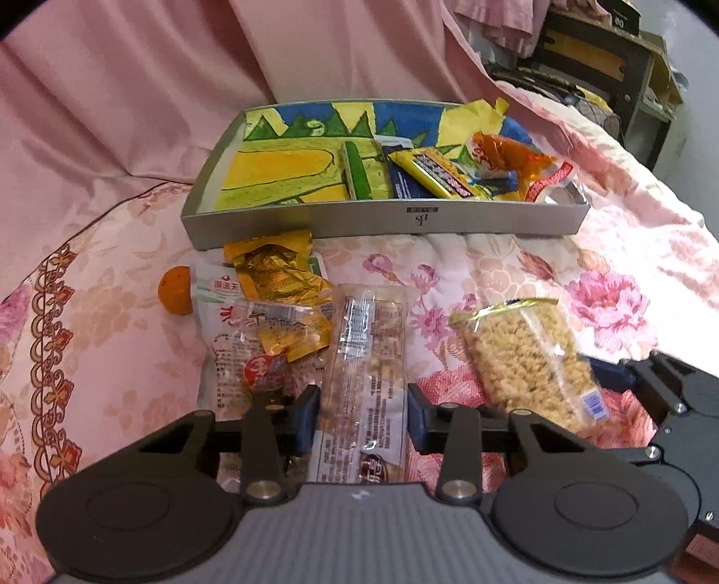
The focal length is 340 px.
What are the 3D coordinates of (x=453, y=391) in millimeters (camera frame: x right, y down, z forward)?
(53, 46, 185)

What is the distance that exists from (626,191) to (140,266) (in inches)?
21.84

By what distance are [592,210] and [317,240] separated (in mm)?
318

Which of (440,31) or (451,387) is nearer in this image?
(451,387)

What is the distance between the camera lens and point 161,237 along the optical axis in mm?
253

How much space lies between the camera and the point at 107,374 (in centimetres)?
17.1

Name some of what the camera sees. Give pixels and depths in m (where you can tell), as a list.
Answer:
- yellow bar (432,173): 0.279 m
- grey tray (360,220): 0.241 m
- green bar (360,173): 0.295 m
- small orange fruit (176,290): 0.194 m
- clear-wrapped nut bar (369,351)
- orange packet (508,157): 0.273 m

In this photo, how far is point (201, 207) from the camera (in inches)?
10.06

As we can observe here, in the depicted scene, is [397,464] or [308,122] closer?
[397,464]

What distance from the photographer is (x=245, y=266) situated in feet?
0.716

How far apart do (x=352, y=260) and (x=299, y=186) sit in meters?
0.116

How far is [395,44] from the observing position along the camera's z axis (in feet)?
1.126

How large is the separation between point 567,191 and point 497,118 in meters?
0.178

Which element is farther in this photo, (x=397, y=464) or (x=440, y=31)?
(x=440, y=31)

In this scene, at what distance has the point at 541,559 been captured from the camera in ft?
0.122

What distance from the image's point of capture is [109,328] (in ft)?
0.633

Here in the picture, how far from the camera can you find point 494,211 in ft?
0.801

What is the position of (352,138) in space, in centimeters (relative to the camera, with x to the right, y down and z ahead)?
(-1.3, -21.4, 36.9)
